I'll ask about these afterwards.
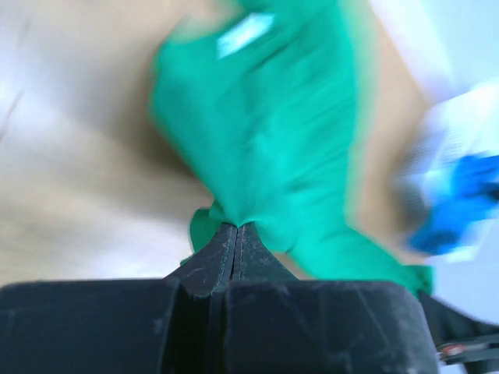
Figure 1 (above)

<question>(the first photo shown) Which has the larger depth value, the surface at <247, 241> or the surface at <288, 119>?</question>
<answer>The surface at <288, 119>.</answer>
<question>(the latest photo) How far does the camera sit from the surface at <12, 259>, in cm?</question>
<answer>27.2 cm.</answer>
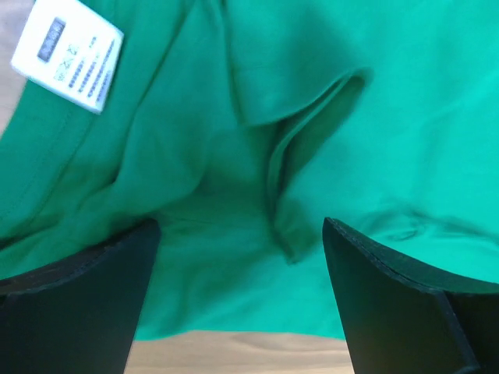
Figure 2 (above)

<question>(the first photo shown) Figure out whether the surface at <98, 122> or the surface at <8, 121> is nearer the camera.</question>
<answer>The surface at <8, 121>.</answer>
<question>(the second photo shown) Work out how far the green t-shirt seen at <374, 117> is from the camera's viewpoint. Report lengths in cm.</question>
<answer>16.9 cm.</answer>
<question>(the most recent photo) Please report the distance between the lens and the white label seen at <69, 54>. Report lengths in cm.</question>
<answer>10.7 cm.</answer>
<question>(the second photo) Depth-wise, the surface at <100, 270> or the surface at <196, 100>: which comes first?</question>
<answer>The surface at <100, 270>.</answer>
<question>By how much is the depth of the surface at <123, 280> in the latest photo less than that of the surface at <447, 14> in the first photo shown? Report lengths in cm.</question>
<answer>45.7 cm.</answer>
